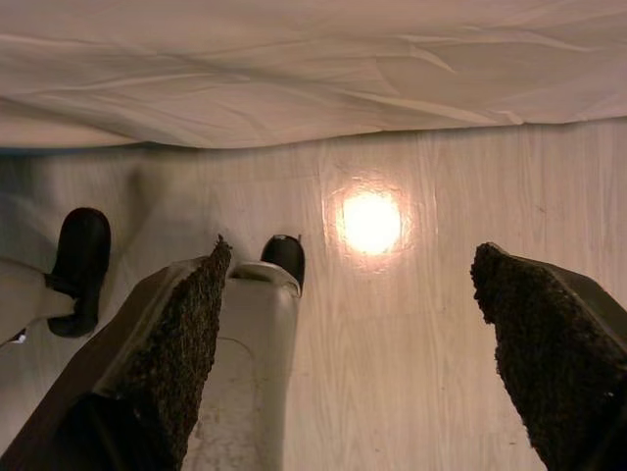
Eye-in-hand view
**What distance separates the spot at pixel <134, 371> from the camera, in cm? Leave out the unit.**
6.0

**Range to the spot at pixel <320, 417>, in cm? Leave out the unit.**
67.2

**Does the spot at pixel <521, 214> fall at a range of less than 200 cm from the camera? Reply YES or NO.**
YES

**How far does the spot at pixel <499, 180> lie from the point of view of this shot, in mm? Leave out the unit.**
657

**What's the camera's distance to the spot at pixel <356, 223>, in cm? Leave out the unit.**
64.6

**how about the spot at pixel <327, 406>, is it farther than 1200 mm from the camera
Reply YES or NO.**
NO

